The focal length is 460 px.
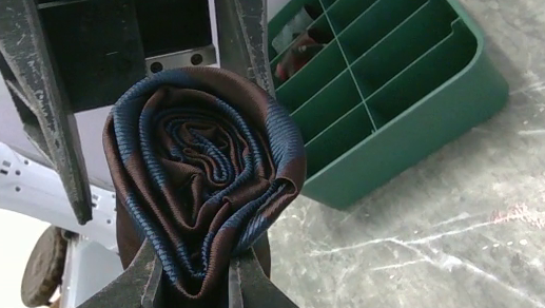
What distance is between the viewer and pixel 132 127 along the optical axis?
0.128m

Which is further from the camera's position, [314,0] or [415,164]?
[314,0]

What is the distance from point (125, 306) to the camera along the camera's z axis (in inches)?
3.22

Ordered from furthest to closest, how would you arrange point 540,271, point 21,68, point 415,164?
point 415,164 → point 540,271 → point 21,68

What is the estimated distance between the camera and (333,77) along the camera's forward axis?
1.932ft

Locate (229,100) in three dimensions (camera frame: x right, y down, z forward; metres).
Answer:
(-0.013, -0.016, 0.139)

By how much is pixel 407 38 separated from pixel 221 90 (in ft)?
1.342

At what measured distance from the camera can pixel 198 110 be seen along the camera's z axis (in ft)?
0.448

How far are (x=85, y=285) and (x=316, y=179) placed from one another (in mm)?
702

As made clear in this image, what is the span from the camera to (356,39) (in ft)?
1.861

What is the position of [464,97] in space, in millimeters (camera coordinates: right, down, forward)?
(168, -49, 429)

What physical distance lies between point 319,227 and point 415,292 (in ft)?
0.483

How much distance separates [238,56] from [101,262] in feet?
2.960

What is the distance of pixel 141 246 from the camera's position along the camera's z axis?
12.0 cm

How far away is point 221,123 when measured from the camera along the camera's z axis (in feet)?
0.447

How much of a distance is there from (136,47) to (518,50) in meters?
0.407

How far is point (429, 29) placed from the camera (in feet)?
1.637

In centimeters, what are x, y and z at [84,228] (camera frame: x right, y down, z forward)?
(-22.7, 8.9, 52.6)

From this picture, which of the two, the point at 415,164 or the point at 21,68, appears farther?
the point at 415,164

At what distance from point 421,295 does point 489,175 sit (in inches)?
4.96

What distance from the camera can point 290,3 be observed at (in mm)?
652

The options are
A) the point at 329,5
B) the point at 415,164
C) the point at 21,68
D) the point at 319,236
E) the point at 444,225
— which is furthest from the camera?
the point at 329,5

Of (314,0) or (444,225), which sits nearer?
(444,225)
